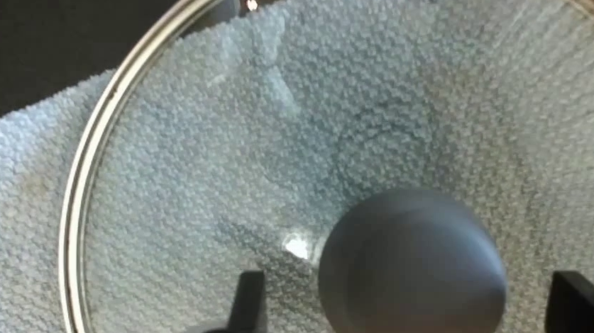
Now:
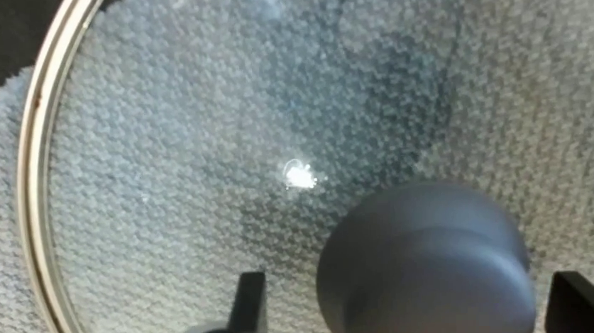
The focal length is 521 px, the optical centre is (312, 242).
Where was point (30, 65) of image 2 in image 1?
[114, 68]
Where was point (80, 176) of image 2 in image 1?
[128, 162]
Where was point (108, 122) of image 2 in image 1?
[164, 121]
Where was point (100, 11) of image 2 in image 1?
[180, 37]
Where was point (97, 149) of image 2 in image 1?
[149, 141]
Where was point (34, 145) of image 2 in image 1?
[98, 130]
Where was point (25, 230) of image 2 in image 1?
[68, 203]
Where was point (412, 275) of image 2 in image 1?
[407, 238]
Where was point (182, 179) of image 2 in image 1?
[213, 177]
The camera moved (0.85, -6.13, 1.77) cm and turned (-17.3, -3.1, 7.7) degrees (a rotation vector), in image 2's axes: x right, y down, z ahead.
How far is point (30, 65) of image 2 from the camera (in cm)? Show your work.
Match in image 1: (114, 68)
Lens distortion: small
Corrected for the turn = (114, 68) rotated by (17.3, 3.1, -7.7) degrees = (82, -93)
Disparity in y = -93 - 65 = -158 px
Pixels from centre = -93 - 242 = -335 px
Depth = (focal length × move down - pixels from centre × move ahead) / disparity = (521 × (-6.13) - (-335) × 1.77) / (-158) = (-3193.73 - (-592.95)) / (-158) = -2600.78 / (-158) = 16.5 cm
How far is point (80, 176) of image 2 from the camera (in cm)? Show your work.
Match in image 1: (128, 162)
Lens distortion: small
Corrected for the turn = (128, 162) rotated by (17.3, 3.1, -7.7) degrees = (124, 18)
Disparity in y = 18 - 176 = -158 px
Pixels from centre = 18 - 242 = -224 px
Depth = (focal length × move down - pixels from centre × move ahead) / disparity = (521 × (-6.13) - (-224) × 1.77) / (-158) = (-3193.73 - (-396.48)) / (-158) = -2797.25 / (-158) = 17.7 cm
